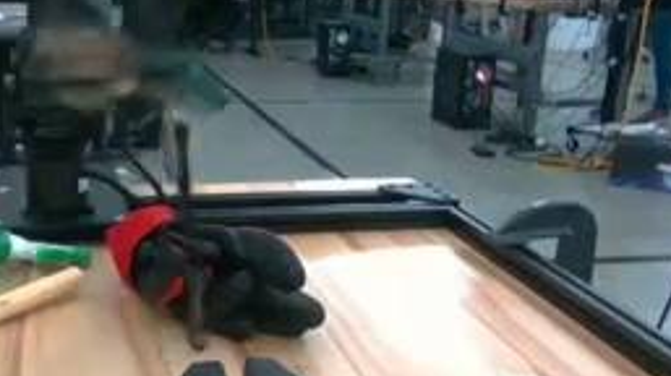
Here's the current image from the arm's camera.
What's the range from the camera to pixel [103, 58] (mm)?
339 mm.
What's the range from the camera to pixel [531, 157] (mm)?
5094 mm.
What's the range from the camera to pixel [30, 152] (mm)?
717 mm.
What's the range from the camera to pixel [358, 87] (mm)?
6984 mm.
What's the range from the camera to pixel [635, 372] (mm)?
571 mm.
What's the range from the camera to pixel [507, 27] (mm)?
5857 mm.
